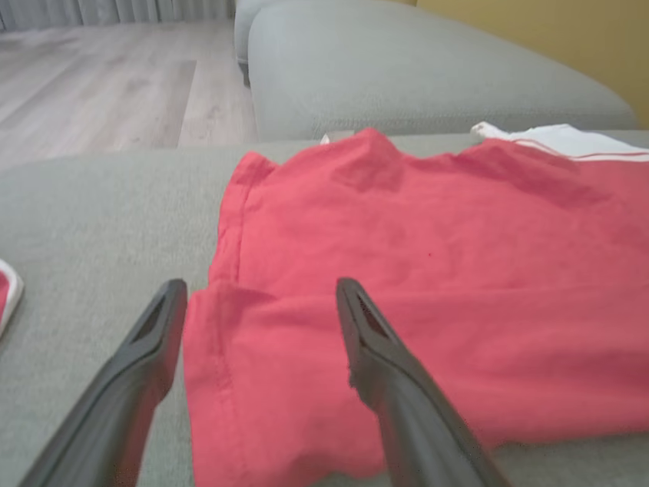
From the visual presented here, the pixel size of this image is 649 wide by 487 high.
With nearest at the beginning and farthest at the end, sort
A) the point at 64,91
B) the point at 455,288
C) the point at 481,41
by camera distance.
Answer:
1. the point at 455,288
2. the point at 481,41
3. the point at 64,91

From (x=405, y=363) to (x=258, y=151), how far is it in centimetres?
31.2

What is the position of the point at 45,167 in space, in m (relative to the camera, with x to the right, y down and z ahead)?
(-0.269, -0.075, 0.325)

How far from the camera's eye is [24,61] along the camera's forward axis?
198.9 centimetres

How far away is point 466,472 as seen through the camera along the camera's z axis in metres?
0.06

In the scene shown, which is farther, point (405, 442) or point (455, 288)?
point (455, 288)

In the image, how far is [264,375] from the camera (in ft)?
0.46

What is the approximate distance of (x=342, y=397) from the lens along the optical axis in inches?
5.30

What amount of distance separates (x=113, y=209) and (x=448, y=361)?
24.2 cm

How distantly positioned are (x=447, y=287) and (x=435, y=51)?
637 millimetres

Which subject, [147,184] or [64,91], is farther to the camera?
[64,91]

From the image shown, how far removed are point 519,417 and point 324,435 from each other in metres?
0.08

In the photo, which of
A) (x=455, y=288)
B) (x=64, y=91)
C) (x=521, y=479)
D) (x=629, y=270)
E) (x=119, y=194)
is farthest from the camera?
(x=64, y=91)

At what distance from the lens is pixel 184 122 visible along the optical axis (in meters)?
1.35

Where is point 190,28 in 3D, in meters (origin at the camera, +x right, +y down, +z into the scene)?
(-1.031, -1.674, 2.817)

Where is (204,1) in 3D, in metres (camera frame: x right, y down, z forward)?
(-0.996, -2.033, 3.073)

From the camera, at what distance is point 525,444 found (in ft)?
0.50

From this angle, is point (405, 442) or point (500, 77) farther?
point (500, 77)

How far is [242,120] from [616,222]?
1.31m

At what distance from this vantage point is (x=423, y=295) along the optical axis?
181 mm

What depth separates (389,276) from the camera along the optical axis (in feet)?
0.68

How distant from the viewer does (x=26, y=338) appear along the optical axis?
0.17 metres

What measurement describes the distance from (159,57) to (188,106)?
2.975 ft
